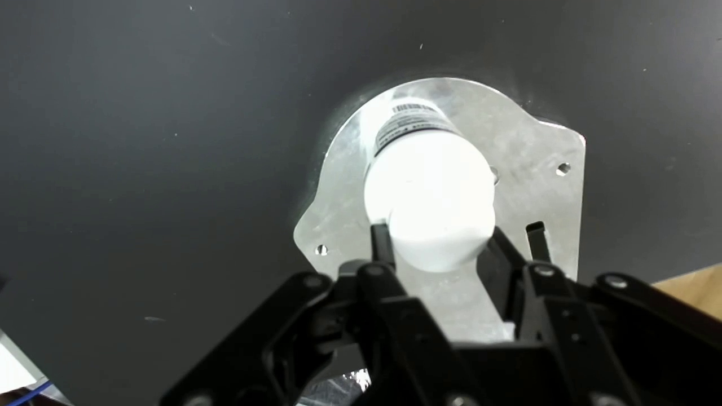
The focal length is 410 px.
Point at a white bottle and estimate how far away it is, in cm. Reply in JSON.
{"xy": [430, 176], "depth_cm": 16.2}
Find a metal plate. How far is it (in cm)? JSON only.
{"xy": [527, 145], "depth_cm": 24.8}
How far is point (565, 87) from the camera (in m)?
0.254
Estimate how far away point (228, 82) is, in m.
0.249
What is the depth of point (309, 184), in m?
0.276
